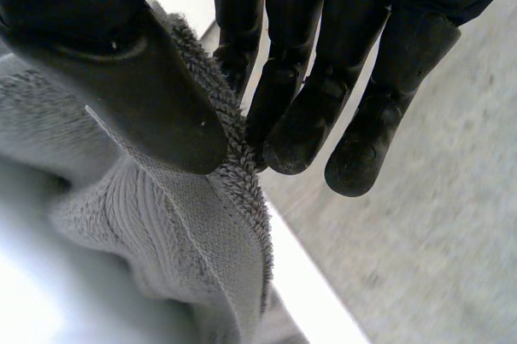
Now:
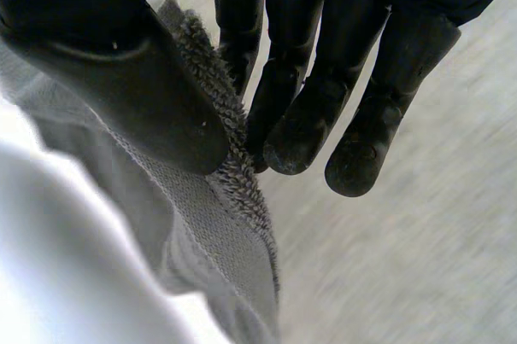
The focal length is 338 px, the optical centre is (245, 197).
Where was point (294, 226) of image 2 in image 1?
[402, 179]
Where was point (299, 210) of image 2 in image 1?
[410, 164]
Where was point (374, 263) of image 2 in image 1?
[490, 225]
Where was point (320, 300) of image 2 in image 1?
[421, 255]
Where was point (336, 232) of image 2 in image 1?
[449, 190]
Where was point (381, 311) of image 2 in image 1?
[490, 274]
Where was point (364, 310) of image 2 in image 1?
[469, 270]
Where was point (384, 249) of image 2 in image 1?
[504, 212]
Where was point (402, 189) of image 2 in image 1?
out of view
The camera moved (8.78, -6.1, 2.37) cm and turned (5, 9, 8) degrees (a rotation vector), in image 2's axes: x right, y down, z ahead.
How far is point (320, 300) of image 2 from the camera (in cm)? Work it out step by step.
Same point in image 1: (421, 255)
Lens distortion: small
With the camera's turn undone = (421, 255) rotated by (-5, -9, -8) degrees = (368, 260)
Shift in x = 368 - 320 = 48 px
Pixels from centre = 368 - 245 = 123 px
Depth = (focal length × move right - pixels from centre × move ahead) / shift = (338 × 8.78 - 123 × 2.37) / 48 = (2967.64 - 291.51) / 48 = 2676.13 / 48 = 55.8 cm
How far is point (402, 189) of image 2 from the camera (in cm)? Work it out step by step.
Same point in image 1: out of view, so can't triangulate
Estimated depth ≈ 52.0 cm
